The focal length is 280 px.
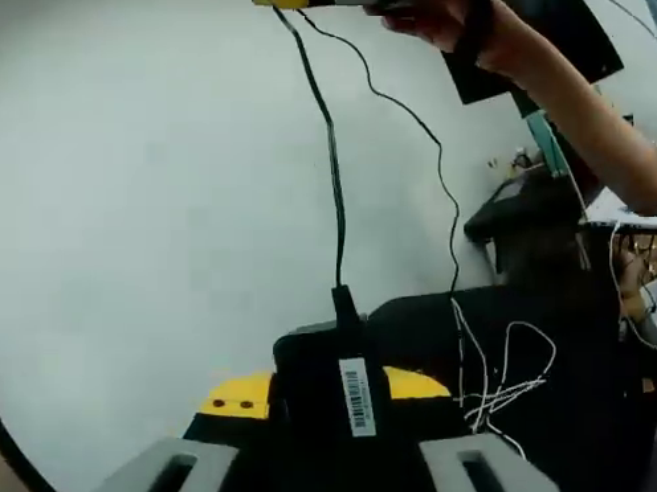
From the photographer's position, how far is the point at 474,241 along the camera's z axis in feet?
4.491

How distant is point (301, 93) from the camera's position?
90.0 cm

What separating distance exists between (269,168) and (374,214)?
15.72 inches

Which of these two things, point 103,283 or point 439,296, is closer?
point 103,283

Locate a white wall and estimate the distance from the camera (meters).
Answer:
(130,196), 0.532 meters

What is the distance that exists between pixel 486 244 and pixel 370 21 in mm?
1530

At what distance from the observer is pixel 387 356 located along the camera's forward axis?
1.899ft

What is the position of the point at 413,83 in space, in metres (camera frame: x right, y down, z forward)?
(0.502, -0.946, 1.386)

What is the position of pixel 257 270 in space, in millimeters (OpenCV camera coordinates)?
(-178, 61, 688)

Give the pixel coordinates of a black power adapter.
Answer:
[338,388]

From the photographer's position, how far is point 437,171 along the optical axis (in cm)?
129.6

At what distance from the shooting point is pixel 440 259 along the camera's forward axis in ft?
3.779

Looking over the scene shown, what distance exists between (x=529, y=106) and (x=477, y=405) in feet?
3.500

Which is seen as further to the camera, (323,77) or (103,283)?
(323,77)

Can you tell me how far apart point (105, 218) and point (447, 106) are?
6.296ft

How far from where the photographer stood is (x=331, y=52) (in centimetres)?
105.8

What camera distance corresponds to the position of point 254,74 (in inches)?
31.63

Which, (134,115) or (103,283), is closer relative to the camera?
(103,283)

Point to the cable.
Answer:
(428, 131)

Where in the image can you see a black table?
[554,394]

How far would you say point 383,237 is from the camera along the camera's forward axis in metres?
0.970
